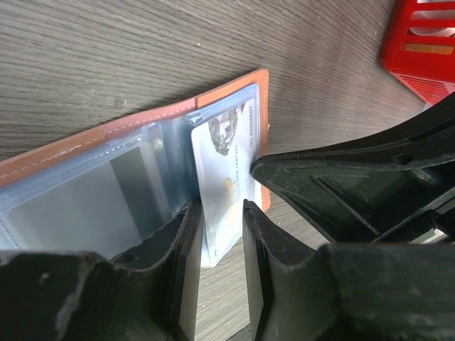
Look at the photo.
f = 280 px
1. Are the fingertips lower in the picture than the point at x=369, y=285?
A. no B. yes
A. no
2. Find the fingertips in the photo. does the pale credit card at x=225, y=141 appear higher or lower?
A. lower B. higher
B. higher
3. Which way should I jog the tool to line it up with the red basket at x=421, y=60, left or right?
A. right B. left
A. right
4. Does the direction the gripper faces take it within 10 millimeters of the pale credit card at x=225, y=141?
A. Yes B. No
B. No
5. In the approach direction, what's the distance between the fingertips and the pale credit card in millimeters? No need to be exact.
22 millimeters
